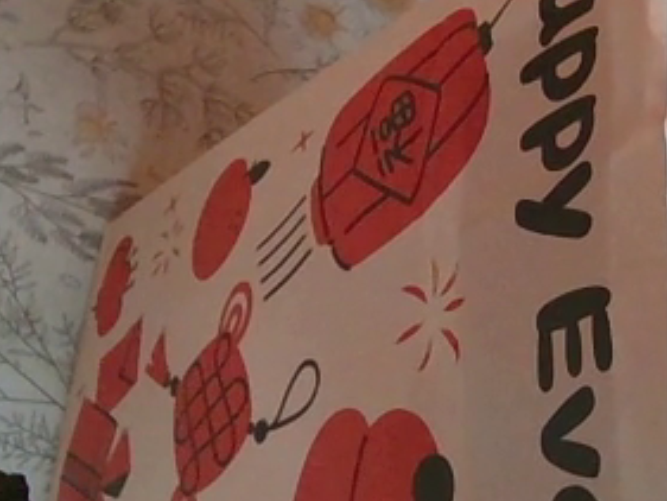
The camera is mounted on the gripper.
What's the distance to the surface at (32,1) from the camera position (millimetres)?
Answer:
about 372mm
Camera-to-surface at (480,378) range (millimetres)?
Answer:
about 150mm
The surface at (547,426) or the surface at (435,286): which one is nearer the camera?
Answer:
the surface at (547,426)
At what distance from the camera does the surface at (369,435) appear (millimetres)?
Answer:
about 174mm
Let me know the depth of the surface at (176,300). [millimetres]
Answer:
about 271mm
